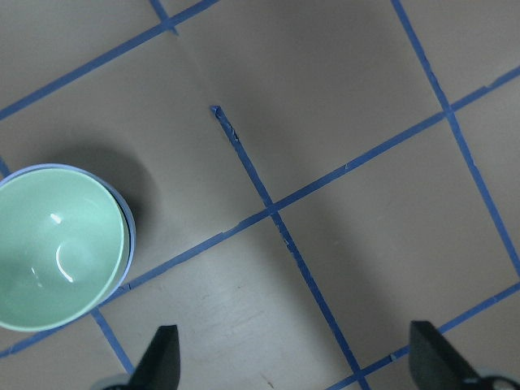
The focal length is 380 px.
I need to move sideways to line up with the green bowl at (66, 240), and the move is 9.3 inches left.
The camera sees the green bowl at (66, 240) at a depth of 16.8 inches.
